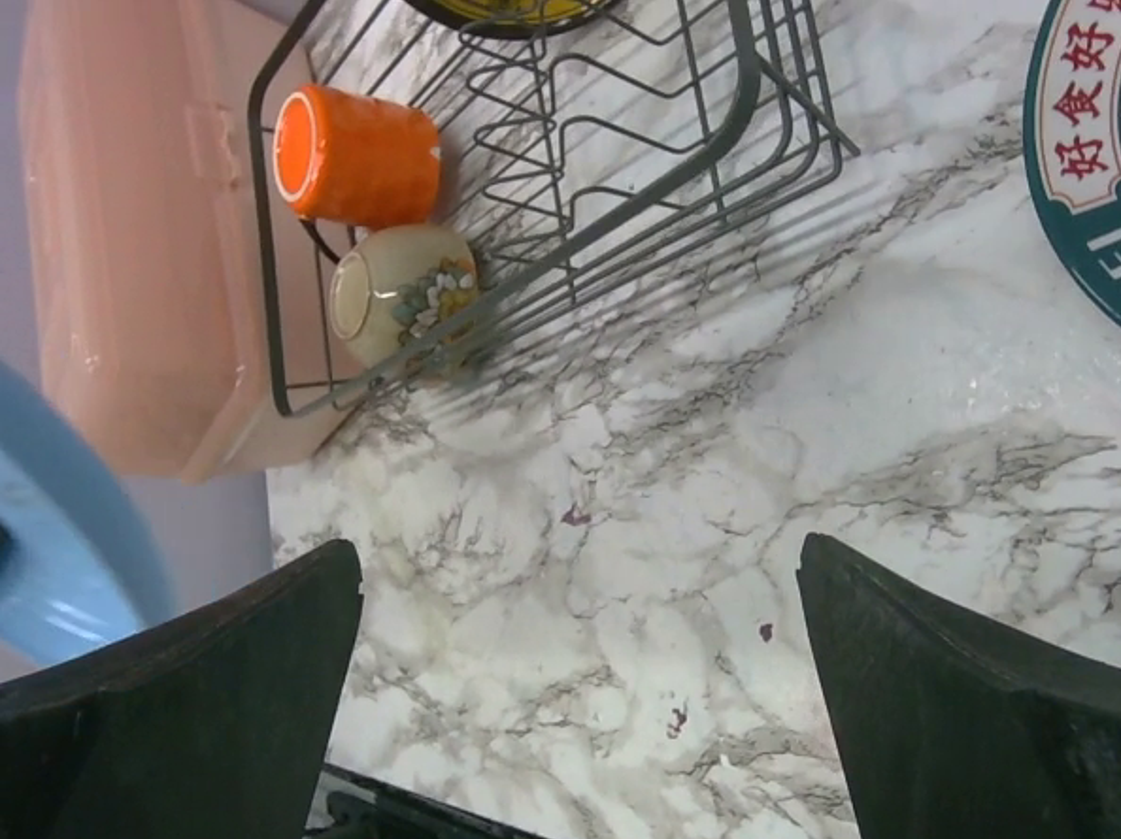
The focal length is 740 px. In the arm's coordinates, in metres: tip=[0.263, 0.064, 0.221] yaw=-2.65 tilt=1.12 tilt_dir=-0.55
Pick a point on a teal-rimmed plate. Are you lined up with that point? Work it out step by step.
Teal-rimmed plate: at (1118, 82)
Going straight down, the gripper lands at: (972, 506)
Offset right in the picture ≈ 0.056 m
Offset up in the picture ≈ 0.141 m
Picture right, in the arm's axes = (cos(yaw), sin(yaw)) = (cos(-2.65), sin(-2.65)) = (-0.882, -0.472)
Picture up, in the arm's axes = (-sin(yaw), cos(yaw)) = (0.472, -0.882)
Move = offset right × picture right + offset up × picture up = 0.056 × (-0.882, -0.472) + 0.141 × (0.472, -0.882) = (0.017, -0.151) m
New position = tip + move = (0.263, 0.064) + (0.017, -0.151) = (0.280, -0.087) m
Distance to move = √(0.017² + (-0.151)²) = 0.152 m
Lined up (within 0.02 m)? 0.152 ≥ 0.02, so no
